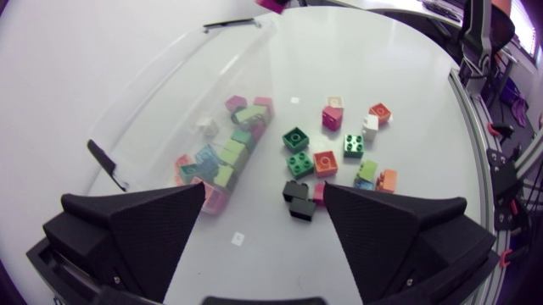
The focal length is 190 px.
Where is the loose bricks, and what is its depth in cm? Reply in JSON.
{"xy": [327, 161], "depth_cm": 27.3}
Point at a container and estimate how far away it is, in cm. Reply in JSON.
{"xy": [161, 110], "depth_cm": 29.7}
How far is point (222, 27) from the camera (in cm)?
28.3
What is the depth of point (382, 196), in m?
0.064
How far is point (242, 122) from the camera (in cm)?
26.3
